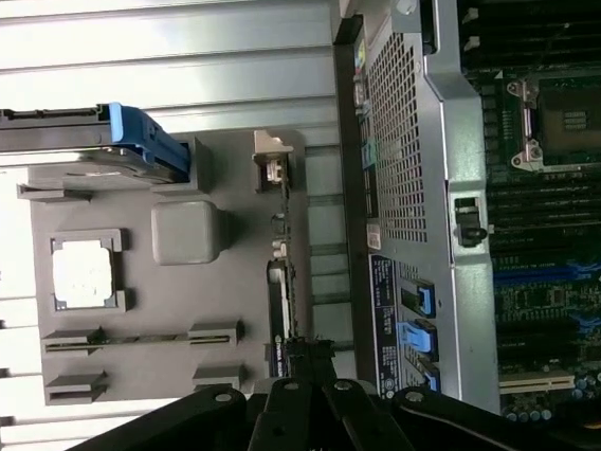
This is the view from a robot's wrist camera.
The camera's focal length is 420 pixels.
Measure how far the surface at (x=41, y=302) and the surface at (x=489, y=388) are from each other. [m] ~0.313 m
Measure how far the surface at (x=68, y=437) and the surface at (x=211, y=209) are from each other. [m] ~0.269 m
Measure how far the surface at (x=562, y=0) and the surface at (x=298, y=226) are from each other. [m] ~0.261 m
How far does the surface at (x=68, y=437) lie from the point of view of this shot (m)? Maybe 0.324 m.
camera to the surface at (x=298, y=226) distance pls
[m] The surface at (x=298, y=226) sits about 0.327 m away.
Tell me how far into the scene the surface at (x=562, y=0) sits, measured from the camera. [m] Maybe 0.320 m.
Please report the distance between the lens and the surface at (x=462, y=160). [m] 0.167 m.
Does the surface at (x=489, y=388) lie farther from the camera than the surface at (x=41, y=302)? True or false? False.
